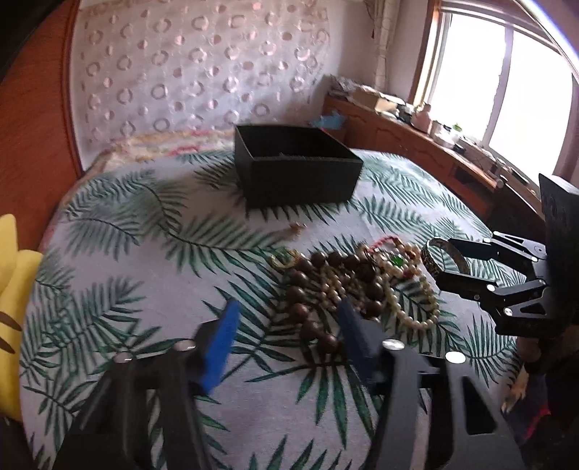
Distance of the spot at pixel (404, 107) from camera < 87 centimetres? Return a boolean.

False

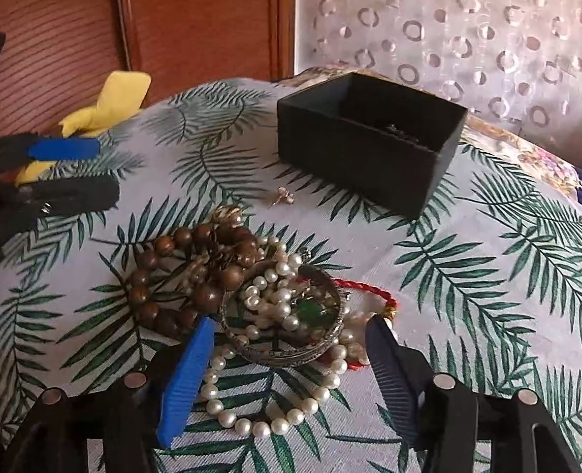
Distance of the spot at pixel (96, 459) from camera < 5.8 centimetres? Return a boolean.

False

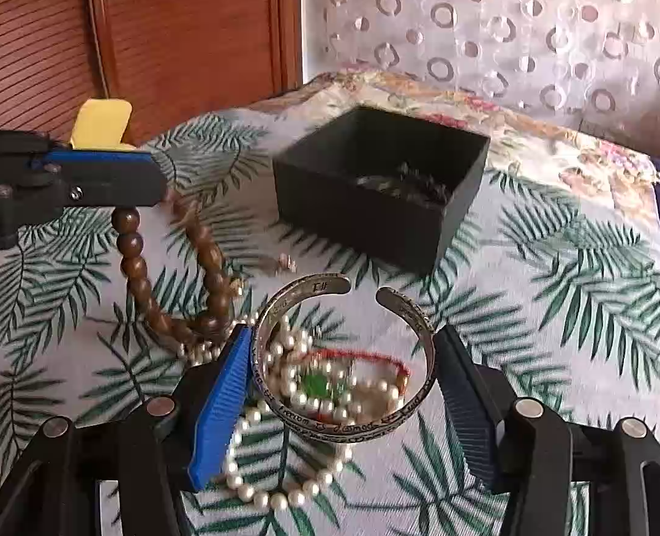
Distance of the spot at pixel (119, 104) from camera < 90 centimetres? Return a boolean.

True

